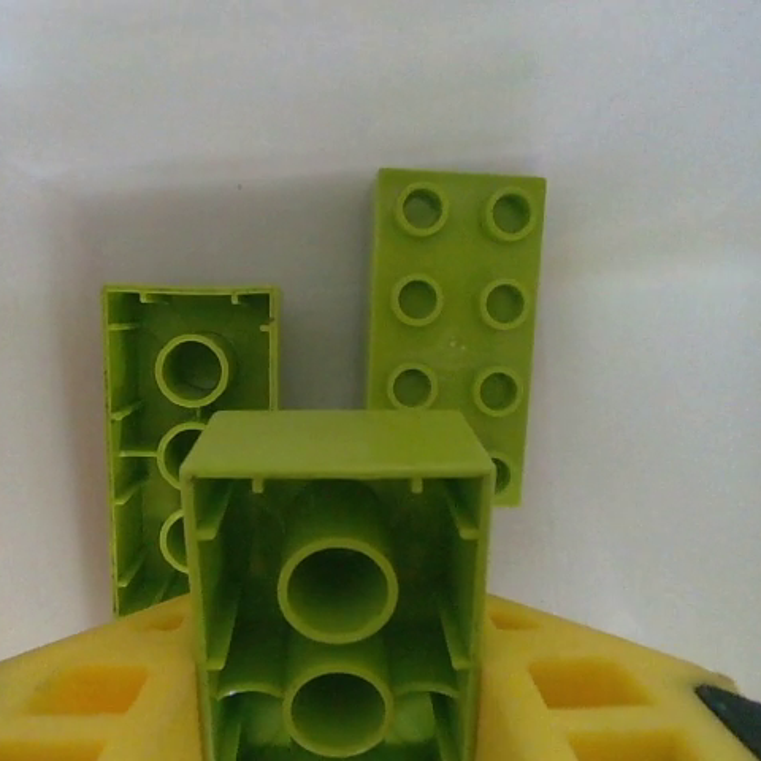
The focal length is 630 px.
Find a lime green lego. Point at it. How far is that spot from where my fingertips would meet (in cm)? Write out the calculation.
Where the fingertips would meet: pixel (335, 622), depth ≈ 9.3 cm
Lime green lego: pixel (455, 237), depth ≈ 11.2 cm
Ahead = object depth − fingertip depth = 11.2 − 9.3 = 1.9 cm
Right of the fingertips ≈ 2.2 cm
Down from the fingertips ≈ -6.2 cm
Distance = √(ahead² + right² + down²) = √(1.9² + 2.2² + (-6.2)²) = 6.8 cm
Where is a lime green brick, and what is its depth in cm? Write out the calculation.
Pixel: (340, 523)
Edges: (191, 585), (484, 585)
Apparent size = 484 − 191 = 293 px
True size ≈ 3.4 cm
Distance from the camera = focal length × true size ÷ apparent size = 630 × 3.4 ÷ 293 = 7.3 cm
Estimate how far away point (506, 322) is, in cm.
11.4
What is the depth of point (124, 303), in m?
0.114
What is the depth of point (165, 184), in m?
0.130
